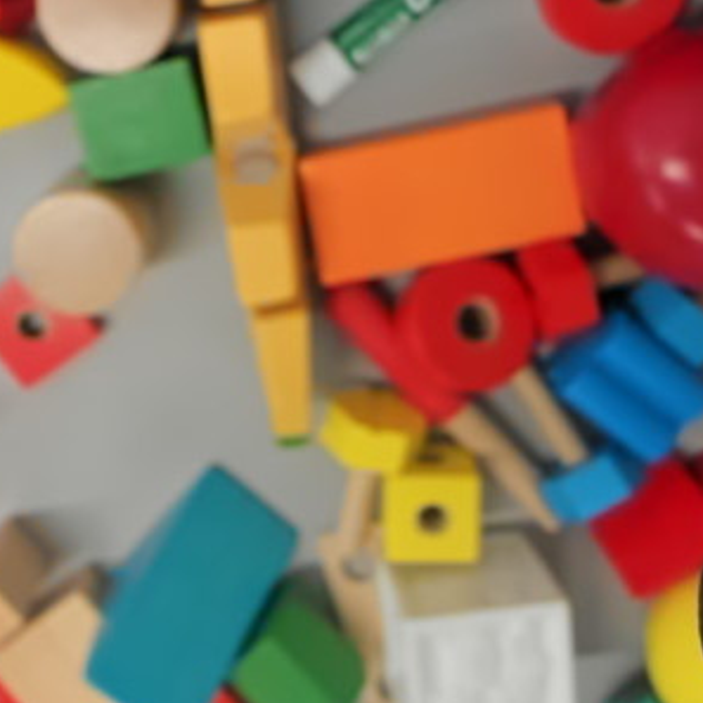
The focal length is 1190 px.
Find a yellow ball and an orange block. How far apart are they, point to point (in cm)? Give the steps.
Yellow ball: at (689, 694), depth ≈ 40.3 cm
Orange block: at (469, 188), depth ≈ 39.9 cm
Difference in the image plane ≈ 18.5 cm
Depth difference = 40.3 − 39.9 = 0.4 cm
Straight-line distance = √(difference in the image plane² + depth difference²) = √(18.5² + 0.4²) = 18.5 cm
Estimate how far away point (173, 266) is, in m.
0.43
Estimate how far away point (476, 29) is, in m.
0.41
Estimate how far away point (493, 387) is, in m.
0.41
